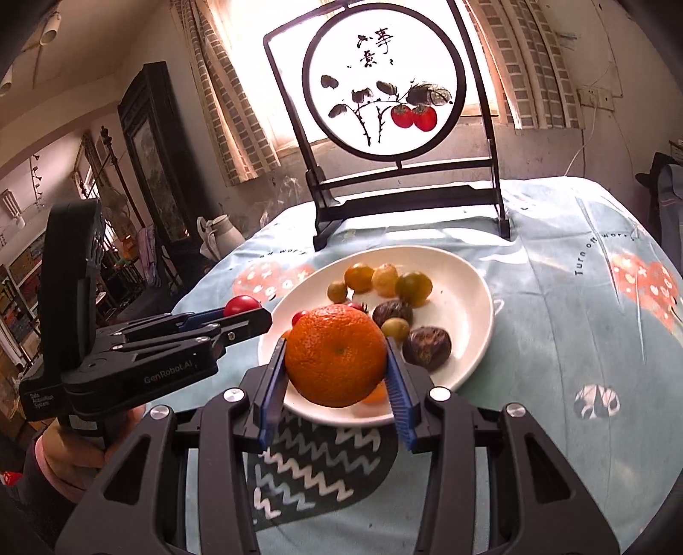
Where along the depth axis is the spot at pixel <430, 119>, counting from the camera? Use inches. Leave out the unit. 13.5
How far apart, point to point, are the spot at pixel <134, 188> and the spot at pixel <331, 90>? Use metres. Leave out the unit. 1.970
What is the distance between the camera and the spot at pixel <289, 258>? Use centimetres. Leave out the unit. 49.5
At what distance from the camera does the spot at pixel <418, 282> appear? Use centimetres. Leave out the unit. 27.6
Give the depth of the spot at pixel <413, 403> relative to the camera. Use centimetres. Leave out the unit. 7.1
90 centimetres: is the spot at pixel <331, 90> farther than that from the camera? No
